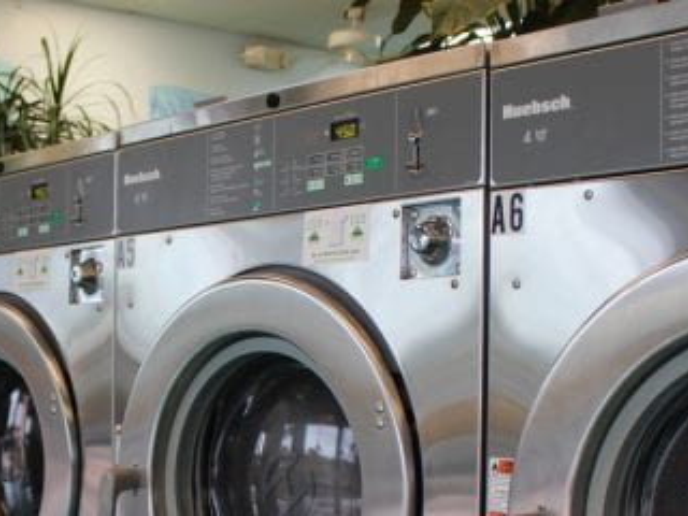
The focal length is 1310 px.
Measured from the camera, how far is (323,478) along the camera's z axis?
182 cm

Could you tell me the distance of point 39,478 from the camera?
8.20 feet

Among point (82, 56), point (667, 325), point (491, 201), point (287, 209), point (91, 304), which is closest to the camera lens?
point (667, 325)

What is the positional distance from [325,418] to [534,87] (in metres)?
0.59

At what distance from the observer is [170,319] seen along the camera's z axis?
1911 mm

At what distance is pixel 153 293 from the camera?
2.00 m

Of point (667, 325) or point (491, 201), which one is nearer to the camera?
point (667, 325)

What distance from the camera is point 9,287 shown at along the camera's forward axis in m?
2.38

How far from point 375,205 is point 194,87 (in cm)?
580

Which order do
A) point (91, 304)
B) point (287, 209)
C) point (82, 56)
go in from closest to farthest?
point (287, 209), point (91, 304), point (82, 56)

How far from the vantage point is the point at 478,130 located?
1.51 m

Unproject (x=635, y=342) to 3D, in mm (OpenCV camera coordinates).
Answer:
(275, 81, 1272)

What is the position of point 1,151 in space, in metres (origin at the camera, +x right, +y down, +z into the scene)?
(-1.14, -0.35, 4.28)

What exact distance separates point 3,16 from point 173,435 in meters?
4.94

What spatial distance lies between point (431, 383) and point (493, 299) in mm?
133

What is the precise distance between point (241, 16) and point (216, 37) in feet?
1.01

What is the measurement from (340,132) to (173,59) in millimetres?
5666

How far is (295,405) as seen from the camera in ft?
6.12

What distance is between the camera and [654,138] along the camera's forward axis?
1331 mm

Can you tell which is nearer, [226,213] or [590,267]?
[590,267]

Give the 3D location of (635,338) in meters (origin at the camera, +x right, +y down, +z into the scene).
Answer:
(0.27, 0.08, 1.27)

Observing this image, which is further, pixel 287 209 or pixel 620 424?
pixel 287 209

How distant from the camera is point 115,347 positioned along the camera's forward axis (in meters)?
2.07
